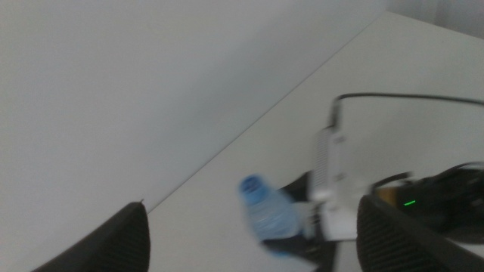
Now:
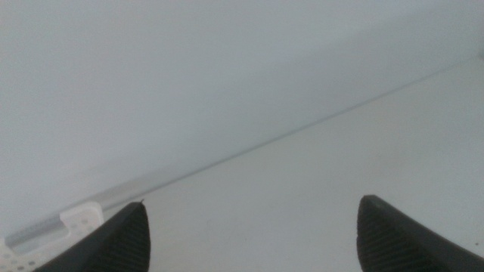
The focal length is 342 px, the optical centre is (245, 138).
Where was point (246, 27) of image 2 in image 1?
[131, 69]
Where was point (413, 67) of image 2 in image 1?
[325, 44]
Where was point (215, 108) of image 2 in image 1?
[134, 157]
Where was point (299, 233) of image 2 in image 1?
[260, 256]
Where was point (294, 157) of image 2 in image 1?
[236, 174]
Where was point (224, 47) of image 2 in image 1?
[116, 97]
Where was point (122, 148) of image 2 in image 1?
[47, 234]
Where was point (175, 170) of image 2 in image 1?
hidden
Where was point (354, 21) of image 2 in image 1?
[246, 23]
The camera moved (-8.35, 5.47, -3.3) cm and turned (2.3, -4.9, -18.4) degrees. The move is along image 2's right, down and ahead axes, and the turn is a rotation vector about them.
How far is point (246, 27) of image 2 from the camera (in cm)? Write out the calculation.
Match in image 1: (131, 69)
Lens distortion: small
With the camera's turn undone = (131, 69) rotated by (-2.3, 4.9, 18.4) degrees = (187, 57)
Disparity in x = 187 - 246 = -59 px
Pixels from centre = 187 - 245 = -58 px
Depth = (focal length · move right - pixels from centre · move ahead) / disparity = (342 · (-8.35) - (-58) · (-3.3)) / (-59) = (-2855.7 - 191.4) / (-59) = -3047.1 / (-59) = 51.6 cm
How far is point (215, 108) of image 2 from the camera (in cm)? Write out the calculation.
Match in image 1: (134, 157)
Lens distortion: small
With the camera's turn undone = (134, 157) rotated by (-2.3, 4.9, 18.4) degrees = (163, 139)
Disparity in x = 163 - 215 = -52 px
Pixels from centre = 163 - 245 = -82 px
Depth = (focal length · move right - pixels from centre · move ahead) / disparity = (342 · (-8.35) - (-82) · (-3.3)) / (-52) = (-2855.7 - 270.6) / (-52) = -3126.3 / (-52) = 60.1 cm
